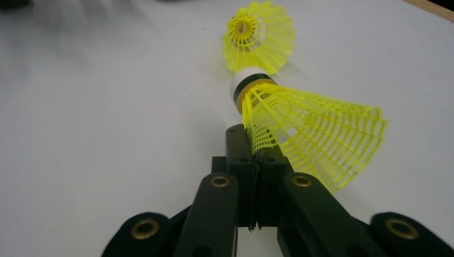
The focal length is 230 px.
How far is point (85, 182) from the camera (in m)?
0.15
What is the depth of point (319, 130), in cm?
13.1
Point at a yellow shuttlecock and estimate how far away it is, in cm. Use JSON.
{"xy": [259, 35], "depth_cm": 22.6}
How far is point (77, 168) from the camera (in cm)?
15.2
